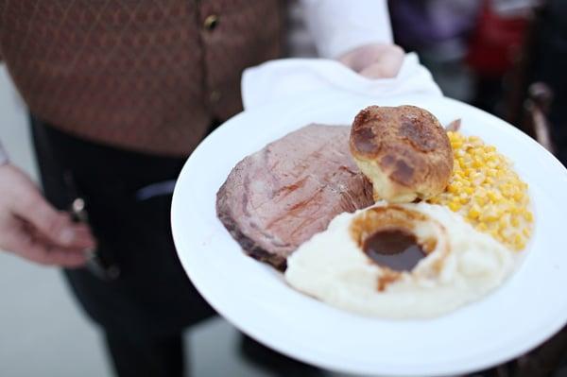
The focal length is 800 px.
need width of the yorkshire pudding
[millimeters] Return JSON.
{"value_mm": 72}
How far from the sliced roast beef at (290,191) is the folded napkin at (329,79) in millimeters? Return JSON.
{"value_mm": 117}
